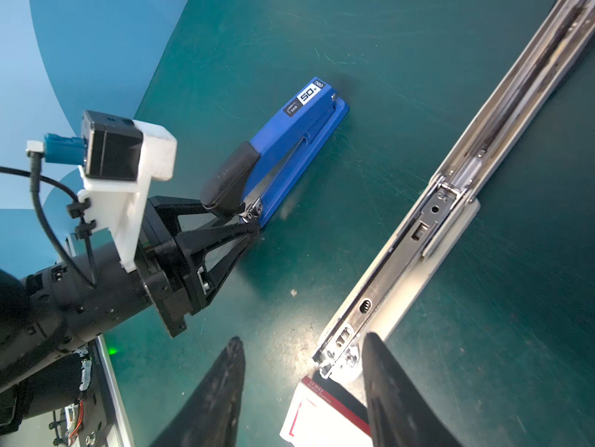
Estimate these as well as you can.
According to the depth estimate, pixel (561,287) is 0.14m from the camera.
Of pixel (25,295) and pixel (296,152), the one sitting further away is pixel (296,152).
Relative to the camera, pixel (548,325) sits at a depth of 0.14m.
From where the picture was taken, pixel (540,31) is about 0.14m away.
